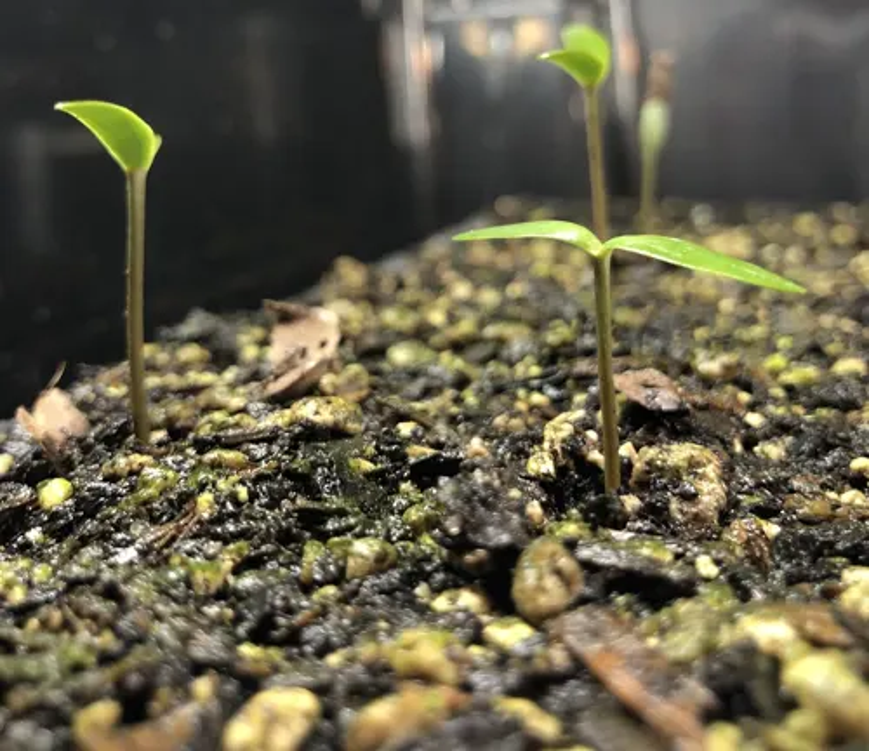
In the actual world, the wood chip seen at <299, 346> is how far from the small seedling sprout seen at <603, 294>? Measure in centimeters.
They're about 4.4 cm apart.

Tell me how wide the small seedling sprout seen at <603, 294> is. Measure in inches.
Around 1.0 in across.

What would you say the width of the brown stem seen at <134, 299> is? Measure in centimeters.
0.1 cm

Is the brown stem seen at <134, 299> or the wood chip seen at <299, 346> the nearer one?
Should be the brown stem.

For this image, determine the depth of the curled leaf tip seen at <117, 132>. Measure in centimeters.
Approximately 9.7 cm.

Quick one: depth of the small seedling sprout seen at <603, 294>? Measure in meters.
Close to 0.094 m.

